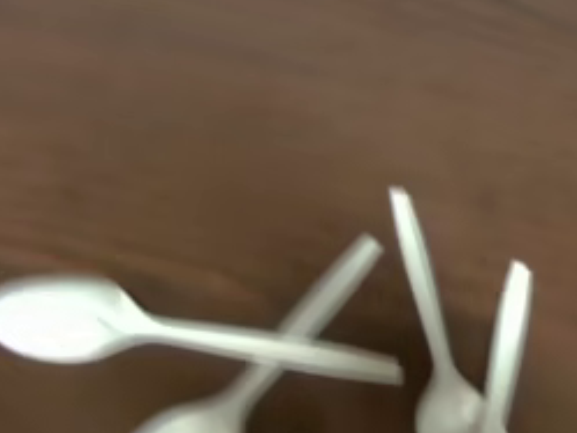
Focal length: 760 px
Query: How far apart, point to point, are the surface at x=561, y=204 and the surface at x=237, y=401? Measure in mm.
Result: About 188 mm
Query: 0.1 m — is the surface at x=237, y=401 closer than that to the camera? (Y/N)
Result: N
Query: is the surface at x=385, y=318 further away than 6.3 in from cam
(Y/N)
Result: Y
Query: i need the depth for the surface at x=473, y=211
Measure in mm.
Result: About 366 mm
